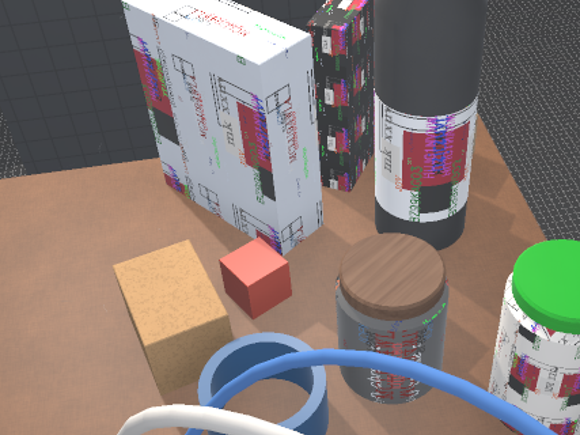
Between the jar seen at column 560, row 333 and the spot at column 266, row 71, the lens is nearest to the jar seen at column 560, row 333.
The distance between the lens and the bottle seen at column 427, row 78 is 60 centimetres.
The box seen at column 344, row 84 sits 71 centimetres from the camera.
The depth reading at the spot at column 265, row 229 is 73 centimetres.
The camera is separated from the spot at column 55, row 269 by 75 centimetres.
